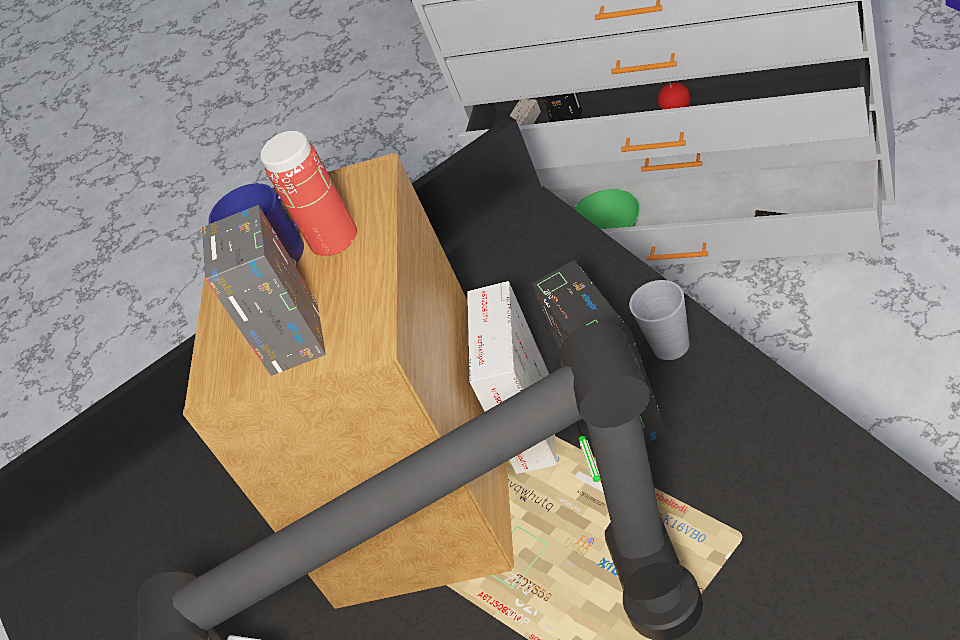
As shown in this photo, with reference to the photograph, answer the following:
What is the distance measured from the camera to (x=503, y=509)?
1.702 meters

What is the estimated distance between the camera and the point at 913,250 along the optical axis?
2.644 metres

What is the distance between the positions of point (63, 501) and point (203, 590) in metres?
0.759

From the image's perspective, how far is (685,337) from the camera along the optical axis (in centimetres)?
180.7

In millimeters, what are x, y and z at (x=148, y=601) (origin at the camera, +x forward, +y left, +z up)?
(1360, 349, -296)

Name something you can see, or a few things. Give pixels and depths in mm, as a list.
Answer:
- cup (660,306): 1828 mm
- screwdriver (588,456): 1746 mm

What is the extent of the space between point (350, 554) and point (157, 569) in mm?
389

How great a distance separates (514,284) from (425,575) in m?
0.538

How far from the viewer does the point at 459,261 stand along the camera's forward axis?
82.82 inches

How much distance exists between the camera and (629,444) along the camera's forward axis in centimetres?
130.5

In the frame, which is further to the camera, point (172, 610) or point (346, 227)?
point (346, 227)

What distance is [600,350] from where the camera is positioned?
48.86 inches

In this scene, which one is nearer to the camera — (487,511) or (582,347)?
(582,347)

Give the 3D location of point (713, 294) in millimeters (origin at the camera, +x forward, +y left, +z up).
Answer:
(2736, -494, 54)

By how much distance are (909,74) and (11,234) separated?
8.154ft

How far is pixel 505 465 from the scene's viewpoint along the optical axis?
1.783 meters

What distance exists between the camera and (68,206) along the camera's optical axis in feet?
12.271

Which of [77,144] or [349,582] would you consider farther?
[77,144]
